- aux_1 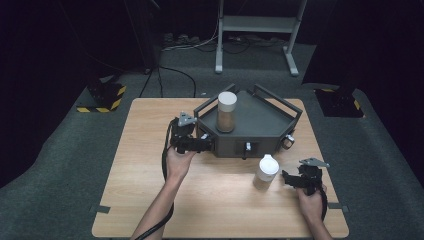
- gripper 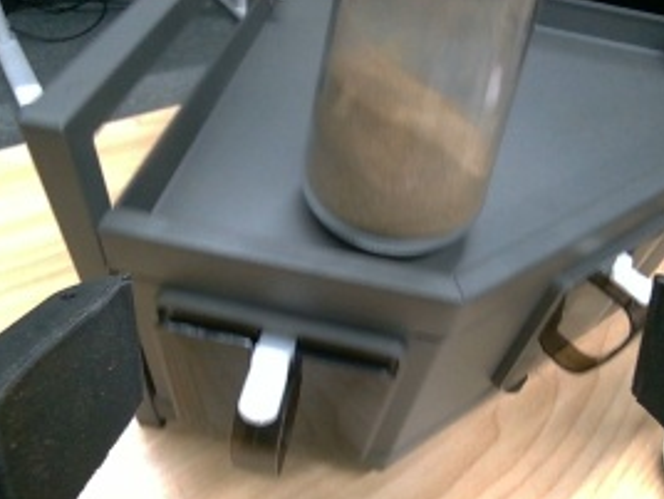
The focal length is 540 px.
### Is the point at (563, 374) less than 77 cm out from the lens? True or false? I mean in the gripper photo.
true

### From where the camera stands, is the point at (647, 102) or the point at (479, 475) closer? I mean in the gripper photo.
the point at (479, 475)

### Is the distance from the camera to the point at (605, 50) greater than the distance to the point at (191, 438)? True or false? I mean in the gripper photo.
true

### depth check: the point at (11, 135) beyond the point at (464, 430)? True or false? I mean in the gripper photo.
true

